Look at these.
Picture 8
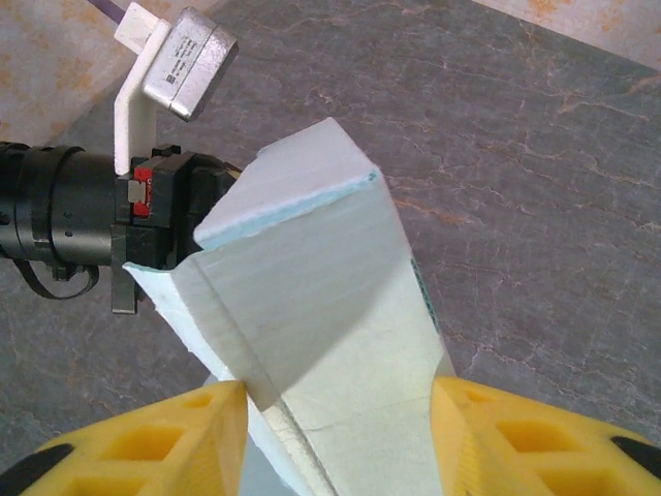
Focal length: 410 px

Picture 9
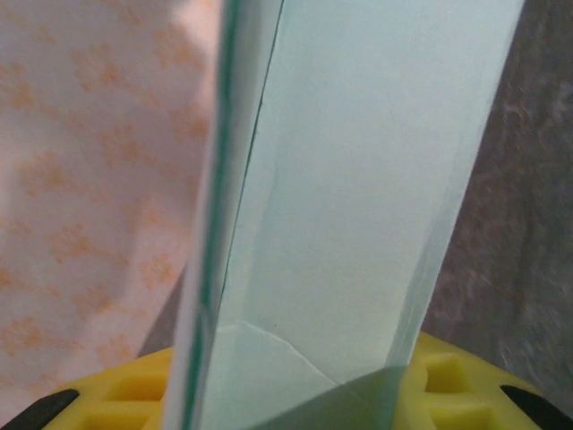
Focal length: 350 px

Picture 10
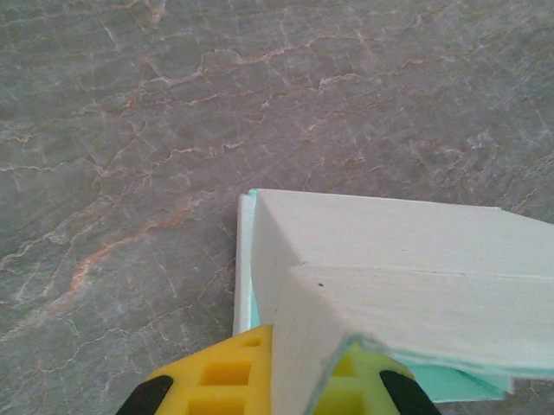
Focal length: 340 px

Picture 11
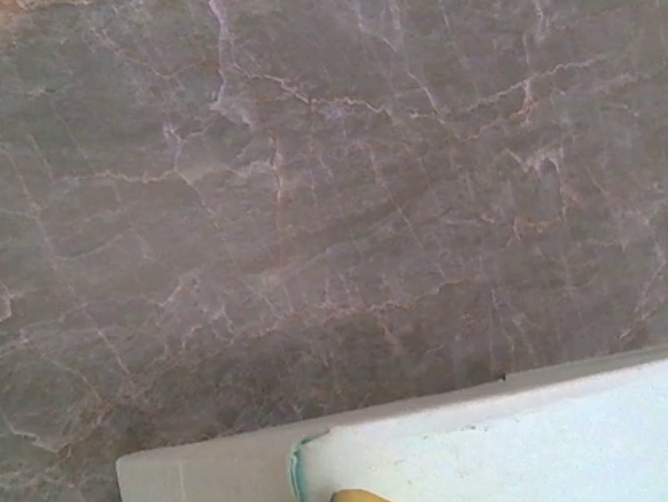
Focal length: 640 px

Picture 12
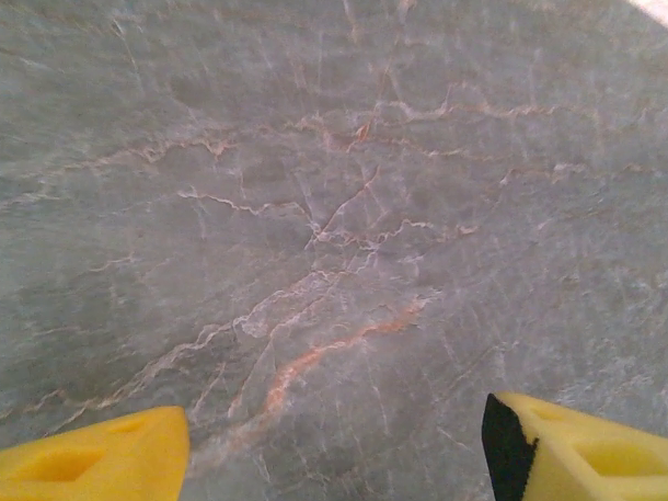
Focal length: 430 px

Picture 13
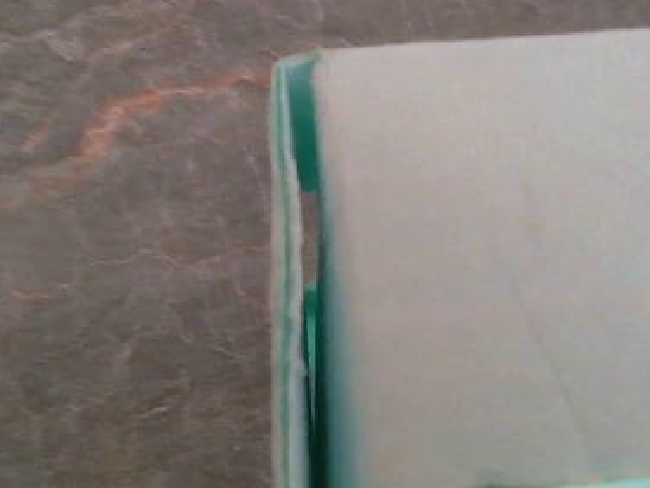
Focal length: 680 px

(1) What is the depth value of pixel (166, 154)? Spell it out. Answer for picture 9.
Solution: four hundred seventy-nine millimetres
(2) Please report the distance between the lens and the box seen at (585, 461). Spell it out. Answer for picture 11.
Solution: one hundred nineteen millimetres
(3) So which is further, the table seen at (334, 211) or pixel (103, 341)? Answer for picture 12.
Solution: the table seen at (334, 211)
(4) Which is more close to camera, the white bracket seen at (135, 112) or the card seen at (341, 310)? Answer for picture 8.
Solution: the card
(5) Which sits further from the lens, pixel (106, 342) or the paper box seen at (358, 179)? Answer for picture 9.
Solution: pixel (106, 342)
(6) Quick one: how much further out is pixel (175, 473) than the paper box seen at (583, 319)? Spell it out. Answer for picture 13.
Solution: one hundred forty-three millimetres
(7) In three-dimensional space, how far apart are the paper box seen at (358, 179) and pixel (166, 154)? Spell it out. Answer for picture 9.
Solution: four hundred sixty-two millimetres
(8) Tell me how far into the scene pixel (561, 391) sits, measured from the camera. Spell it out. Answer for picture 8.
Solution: two hundred eighty-six millimetres
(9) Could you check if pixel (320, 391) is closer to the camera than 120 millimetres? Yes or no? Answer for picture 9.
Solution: yes
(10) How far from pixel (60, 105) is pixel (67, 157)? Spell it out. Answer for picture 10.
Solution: thirty-nine millimetres
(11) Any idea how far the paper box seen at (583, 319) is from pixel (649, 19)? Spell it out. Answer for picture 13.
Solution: two hundred eighty-nine millimetres
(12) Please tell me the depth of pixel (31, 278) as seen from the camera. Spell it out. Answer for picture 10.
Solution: one hundred ninety-three millimetres
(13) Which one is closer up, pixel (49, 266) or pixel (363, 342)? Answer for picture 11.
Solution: pixel (49, 266)
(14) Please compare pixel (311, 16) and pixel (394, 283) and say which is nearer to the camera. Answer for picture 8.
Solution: pixel (394, 283)
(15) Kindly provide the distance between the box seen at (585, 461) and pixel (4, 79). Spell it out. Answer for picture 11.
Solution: one hundred sixty-two millimetres
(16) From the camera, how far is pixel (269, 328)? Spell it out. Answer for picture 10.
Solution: eighty-four millimetres
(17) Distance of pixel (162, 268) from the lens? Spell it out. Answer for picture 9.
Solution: five hundred twenty-eight millimetres
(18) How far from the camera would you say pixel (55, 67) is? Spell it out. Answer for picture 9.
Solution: three hundred ninety-two millimetres
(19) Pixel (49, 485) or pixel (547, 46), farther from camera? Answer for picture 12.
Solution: pixel (547, 46)
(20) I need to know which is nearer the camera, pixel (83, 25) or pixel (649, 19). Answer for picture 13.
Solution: pixel (83, 25)
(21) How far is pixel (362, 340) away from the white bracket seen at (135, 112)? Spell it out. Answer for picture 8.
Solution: one hundred fifty millimetres
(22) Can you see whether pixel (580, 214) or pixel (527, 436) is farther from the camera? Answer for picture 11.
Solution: pixel (580, 214)
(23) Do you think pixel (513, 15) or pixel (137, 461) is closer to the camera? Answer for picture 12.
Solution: pixel (137, 461)
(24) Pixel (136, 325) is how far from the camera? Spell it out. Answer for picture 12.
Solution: one hundred forty-four millimetres
